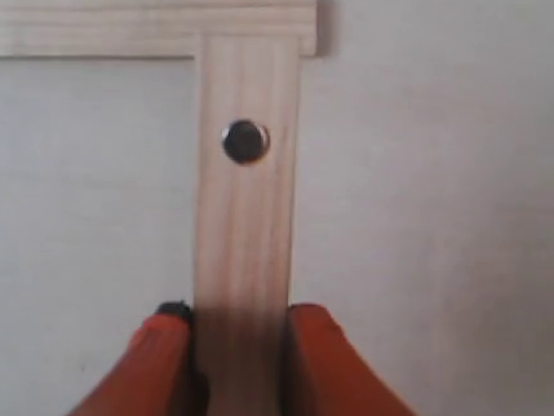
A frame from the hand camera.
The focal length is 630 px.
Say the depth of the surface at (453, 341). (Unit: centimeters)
19.0
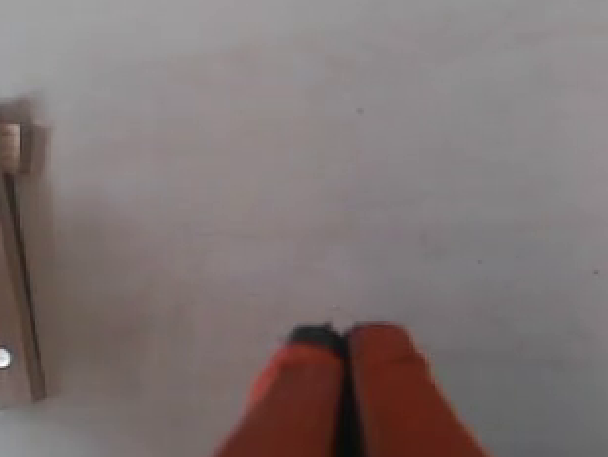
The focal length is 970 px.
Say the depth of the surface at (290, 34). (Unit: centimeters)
31.9
